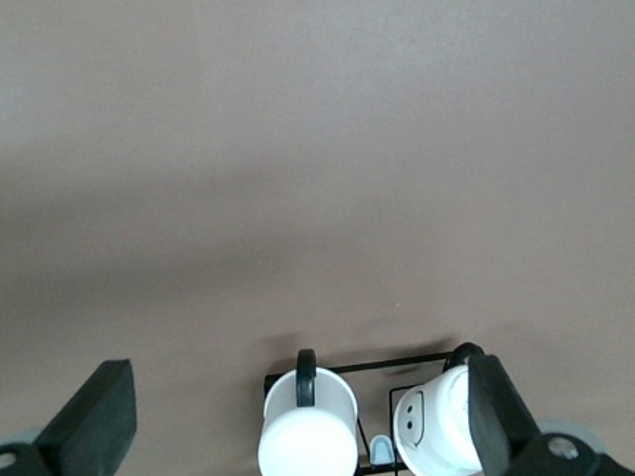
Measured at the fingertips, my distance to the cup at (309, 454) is 15.2 in.
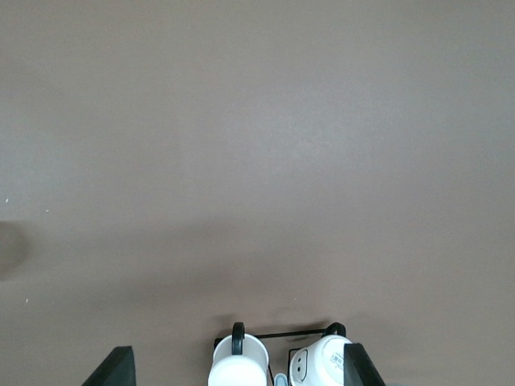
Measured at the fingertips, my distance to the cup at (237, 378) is 15.8 in.
